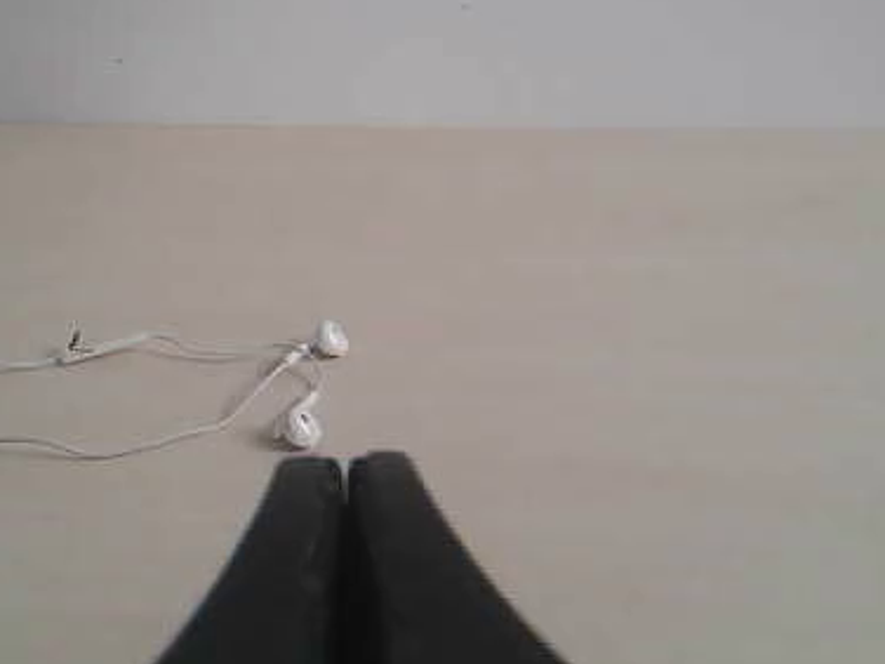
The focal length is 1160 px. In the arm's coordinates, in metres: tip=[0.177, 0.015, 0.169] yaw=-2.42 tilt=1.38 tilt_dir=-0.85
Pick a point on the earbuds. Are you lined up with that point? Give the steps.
Earbuds: at (304, 427)
Spot straight below the gripper: below the picture
Error right in the picture ≈ 0.000 m
Error up in the picture ≈ 0.261 m
Picture right, in the arm's axes = (cos(yaw), sin(yaw)) = (cos(-2.42), sin(-2.42)) = (-0.751, -0.661)
Picture up, in the arm's axes = (-sin(yaw), cos(yaw)) = (0.661, -0.751)
Move = error right × picture right + error up × picture up = 0.000 × (-0.751, -0.661) + 0.261 × (0.661, -0.751) = (0.173, -0.196) m
New position = tip + move = (0.177, 0.015) + (0.173, -0.196) = (0.350, -0.181) m
Distance to move = √(0.173² + (-0.196)²) = 0.261 m
Lined up (within 0.02 m)? 0.261 ≥ 0.02, so no
